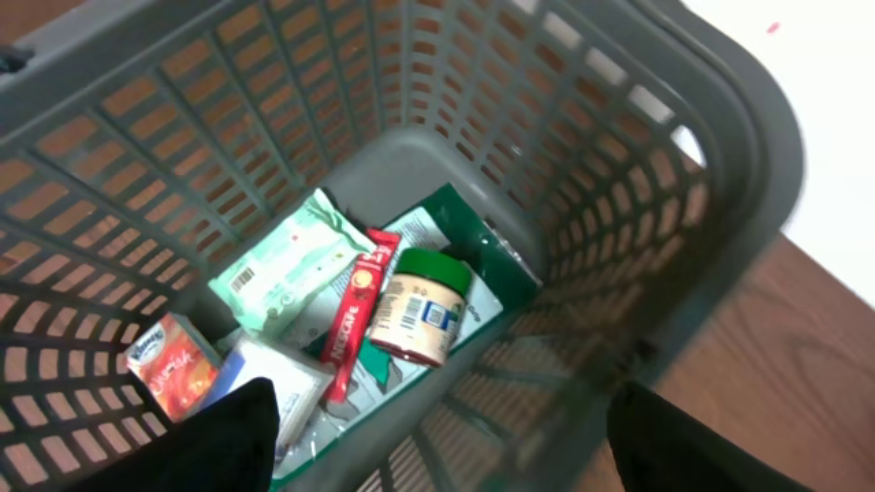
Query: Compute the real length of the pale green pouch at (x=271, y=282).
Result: Approx. 5.2 inches
